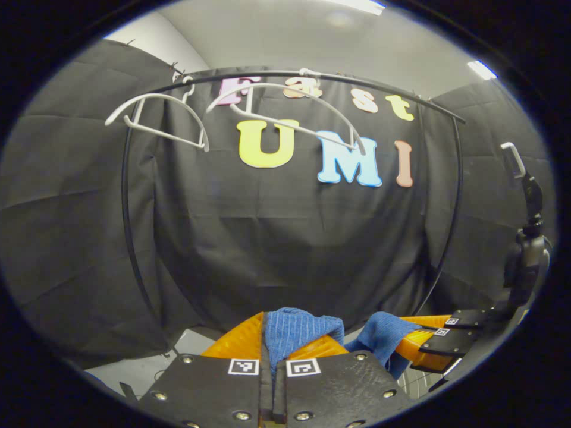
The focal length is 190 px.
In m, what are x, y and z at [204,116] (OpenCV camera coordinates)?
(-0.476, -0.680, 0.932)

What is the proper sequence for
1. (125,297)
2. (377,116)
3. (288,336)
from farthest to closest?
(377,116)
(125,297)
(288,336)

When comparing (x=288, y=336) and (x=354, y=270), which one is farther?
(x=354, y=270)

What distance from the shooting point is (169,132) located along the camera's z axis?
902 millimetres

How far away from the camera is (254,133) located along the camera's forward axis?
3.022 ft

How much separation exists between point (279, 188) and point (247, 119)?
0.499 meters

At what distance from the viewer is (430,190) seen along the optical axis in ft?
2.823

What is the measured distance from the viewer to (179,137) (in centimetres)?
91.0

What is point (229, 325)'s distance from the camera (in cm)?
87.5

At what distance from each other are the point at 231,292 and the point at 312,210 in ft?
2.007

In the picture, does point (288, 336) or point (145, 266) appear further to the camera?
point (145, 266)

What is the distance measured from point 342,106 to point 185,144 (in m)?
0.953

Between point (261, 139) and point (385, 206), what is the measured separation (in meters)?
0.767

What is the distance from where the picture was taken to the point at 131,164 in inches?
29.32

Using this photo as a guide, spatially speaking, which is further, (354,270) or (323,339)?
(354,270)

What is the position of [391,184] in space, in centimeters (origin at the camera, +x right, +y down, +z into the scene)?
(56.9, -17.9, 89.8)

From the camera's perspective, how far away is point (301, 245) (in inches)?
33.69

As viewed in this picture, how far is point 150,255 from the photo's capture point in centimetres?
79.8

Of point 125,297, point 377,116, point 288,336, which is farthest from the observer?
point 377,116

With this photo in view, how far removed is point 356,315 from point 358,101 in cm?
148.7

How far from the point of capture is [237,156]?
0.900 metres

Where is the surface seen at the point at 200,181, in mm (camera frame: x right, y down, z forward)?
(-426, -193, 881)

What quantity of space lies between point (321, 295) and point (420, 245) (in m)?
0.684
